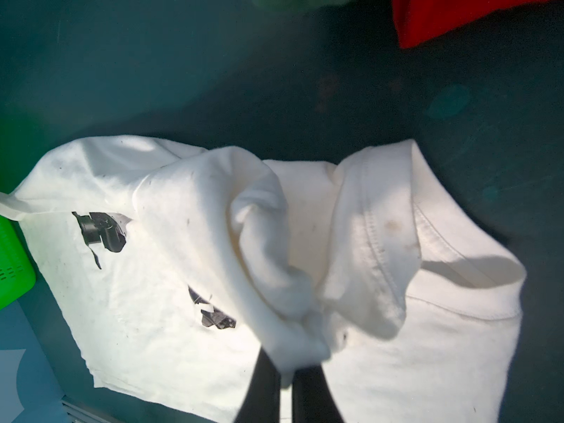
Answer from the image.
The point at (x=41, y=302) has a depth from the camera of 48.8 cm.
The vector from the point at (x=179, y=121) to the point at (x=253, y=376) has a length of 19.9 cm.
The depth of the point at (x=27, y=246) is 43.6 cm.
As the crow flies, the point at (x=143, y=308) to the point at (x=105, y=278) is 7.7 cm.
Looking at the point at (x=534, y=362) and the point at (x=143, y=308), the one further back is the point at (x=143, y=308).
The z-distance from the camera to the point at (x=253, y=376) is 6.9 cm.
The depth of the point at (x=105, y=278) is 34.0 cm.
